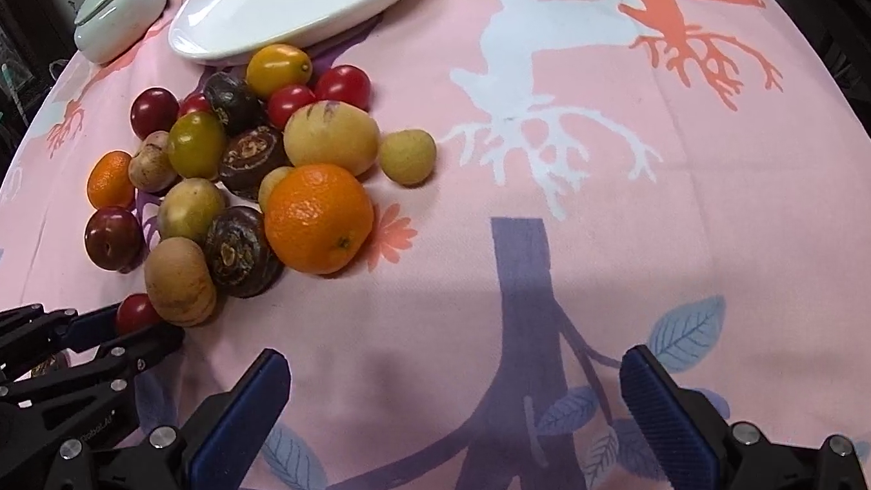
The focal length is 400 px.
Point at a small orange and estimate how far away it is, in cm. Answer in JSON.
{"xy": [320, 210], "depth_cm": 14.8}
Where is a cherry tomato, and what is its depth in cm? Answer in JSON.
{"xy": [345, 82], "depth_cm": 19.5}
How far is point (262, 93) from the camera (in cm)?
20.4
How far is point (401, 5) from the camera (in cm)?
25.3
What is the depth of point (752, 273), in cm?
14.9
